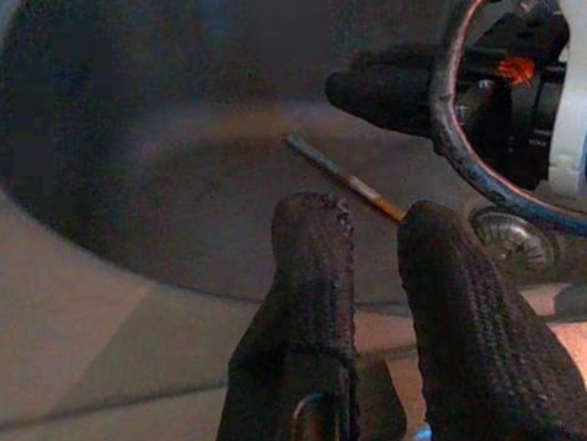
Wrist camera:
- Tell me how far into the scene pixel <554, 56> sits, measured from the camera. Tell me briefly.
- Somewhere near 15.8cm.
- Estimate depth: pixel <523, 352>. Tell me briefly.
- 6.1cm from the camera.
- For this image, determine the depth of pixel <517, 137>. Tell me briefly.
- About 16.3cm.
